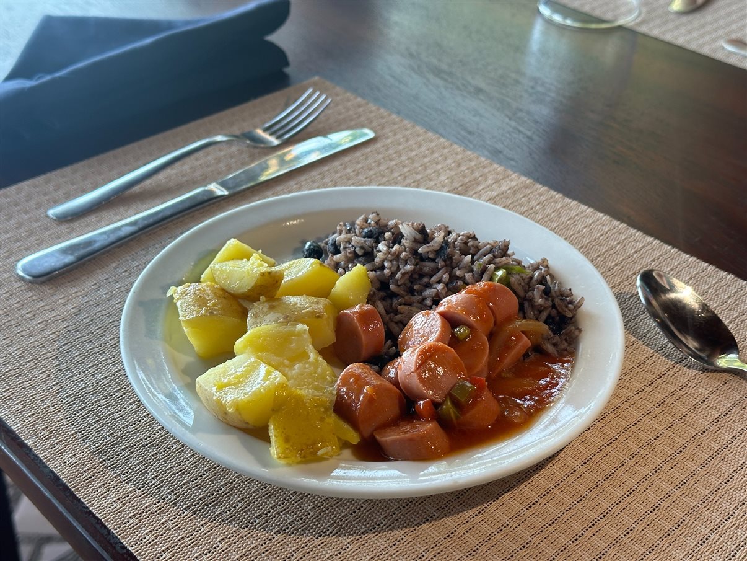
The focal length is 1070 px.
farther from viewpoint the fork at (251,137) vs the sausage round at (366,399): The fork.
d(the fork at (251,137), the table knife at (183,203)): 9.3 cm.
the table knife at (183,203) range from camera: 63.8 cm.
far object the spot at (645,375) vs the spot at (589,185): The spot at (589,185).
